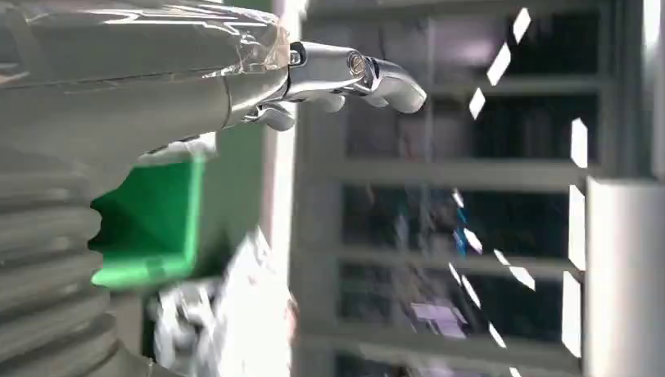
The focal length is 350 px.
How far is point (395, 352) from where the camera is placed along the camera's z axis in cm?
213.2

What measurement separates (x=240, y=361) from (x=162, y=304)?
0.14 metres

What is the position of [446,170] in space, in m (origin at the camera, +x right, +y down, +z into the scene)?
(0.682, -0.105, 2.084)

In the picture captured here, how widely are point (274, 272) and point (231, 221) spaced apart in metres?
0.12

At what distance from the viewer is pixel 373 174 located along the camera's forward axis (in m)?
2.28

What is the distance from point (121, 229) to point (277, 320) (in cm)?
30.8

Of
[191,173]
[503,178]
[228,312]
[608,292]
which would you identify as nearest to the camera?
[191,173]

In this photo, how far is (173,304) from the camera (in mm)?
462

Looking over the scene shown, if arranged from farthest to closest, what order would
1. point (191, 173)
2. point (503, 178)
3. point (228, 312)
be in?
point (503, 178) → point (228, 312) → point (191, 173)

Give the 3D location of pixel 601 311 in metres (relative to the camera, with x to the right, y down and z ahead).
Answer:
(1.114, 0.511, 1.415)

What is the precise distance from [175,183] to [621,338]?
179.1 cm

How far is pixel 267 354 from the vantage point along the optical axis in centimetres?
56.3

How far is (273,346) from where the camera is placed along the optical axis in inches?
22.73

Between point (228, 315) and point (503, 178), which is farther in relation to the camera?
point (503, 178)

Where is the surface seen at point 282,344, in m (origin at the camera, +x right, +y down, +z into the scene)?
(-0.087, 0.269, 0.602)

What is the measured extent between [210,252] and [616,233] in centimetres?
159.3

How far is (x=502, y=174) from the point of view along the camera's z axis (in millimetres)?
1951

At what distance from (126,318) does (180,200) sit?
0.15 metres

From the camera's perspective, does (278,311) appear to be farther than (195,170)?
Yes

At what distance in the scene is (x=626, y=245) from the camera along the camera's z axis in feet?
4.54

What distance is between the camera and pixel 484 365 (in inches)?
75.31

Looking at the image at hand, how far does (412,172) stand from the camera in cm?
217.5

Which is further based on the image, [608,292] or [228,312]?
[608,292]
